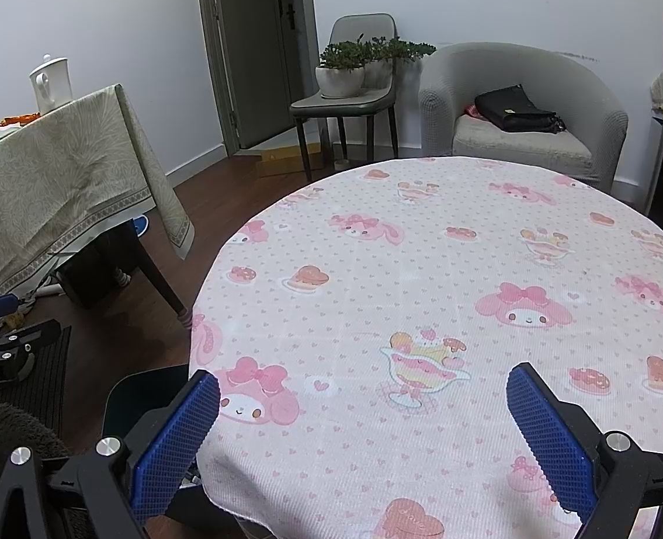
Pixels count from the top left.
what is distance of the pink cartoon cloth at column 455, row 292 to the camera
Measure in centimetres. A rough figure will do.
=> In camera coordinates, the pink cartoon cloth at column 455, row 292 has a depth of 26 cm.
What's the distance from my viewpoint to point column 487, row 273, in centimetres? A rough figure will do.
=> Looking through the camera, point column 487, row 273 is about 27 cm away.
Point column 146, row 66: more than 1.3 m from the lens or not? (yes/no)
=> yes
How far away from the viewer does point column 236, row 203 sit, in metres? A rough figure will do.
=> In camera coordinates, point column 236, row 203 has a depth of 1.72 m.
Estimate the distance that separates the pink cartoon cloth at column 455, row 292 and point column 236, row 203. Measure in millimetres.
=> Measured point to point, the pink cartoon cloth at column 455, row 292 and point column 236, row 203 are 1605 mm apart.
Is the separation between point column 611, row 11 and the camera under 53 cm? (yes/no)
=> no
